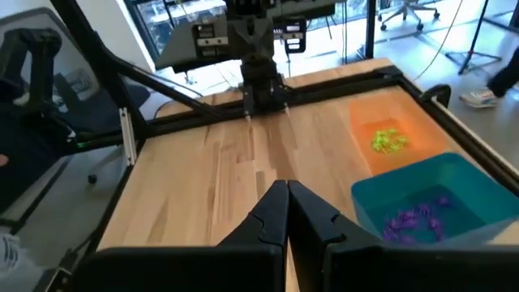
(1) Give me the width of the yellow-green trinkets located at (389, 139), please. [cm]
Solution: 7.4 centimeters
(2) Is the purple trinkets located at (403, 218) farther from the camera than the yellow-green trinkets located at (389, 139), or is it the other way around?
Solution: the yellow-green trinkets
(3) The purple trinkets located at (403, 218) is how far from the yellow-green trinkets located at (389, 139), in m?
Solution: 0.196 meters
